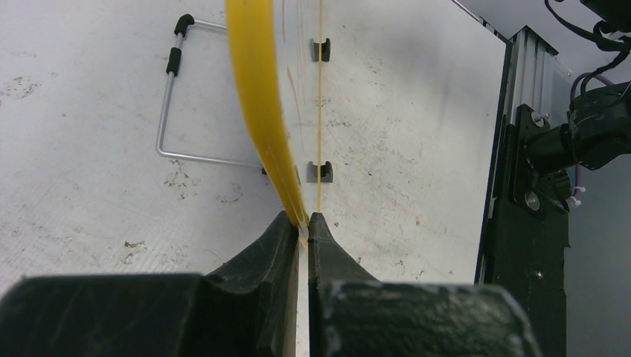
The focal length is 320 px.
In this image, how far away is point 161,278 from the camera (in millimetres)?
34

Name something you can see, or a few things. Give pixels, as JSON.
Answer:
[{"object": "bent grey wire stand", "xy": [166, 102]}]

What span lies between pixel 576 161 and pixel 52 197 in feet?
1.964

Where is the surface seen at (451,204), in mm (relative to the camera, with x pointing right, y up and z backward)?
(176, -27, -410)

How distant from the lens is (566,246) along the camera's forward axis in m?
0.472

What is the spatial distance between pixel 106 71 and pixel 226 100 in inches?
4.27

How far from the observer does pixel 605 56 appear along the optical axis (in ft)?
2.037

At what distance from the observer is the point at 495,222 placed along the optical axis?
16.77 inches

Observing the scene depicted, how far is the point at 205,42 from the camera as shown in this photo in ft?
1.118

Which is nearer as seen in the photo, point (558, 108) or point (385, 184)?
point (385, 184)

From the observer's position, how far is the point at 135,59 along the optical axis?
30.5 cm

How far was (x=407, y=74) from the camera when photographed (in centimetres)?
45.3

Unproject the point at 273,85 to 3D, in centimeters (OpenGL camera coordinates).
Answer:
(-0.7, 1.6, -5.4)

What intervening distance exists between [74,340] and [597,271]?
659mm

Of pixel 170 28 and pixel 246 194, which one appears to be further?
pixel 170 28

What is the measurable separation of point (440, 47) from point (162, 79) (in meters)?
0.415

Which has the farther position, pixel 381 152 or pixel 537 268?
pixel 537 268

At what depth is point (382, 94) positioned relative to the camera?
1.379 feet
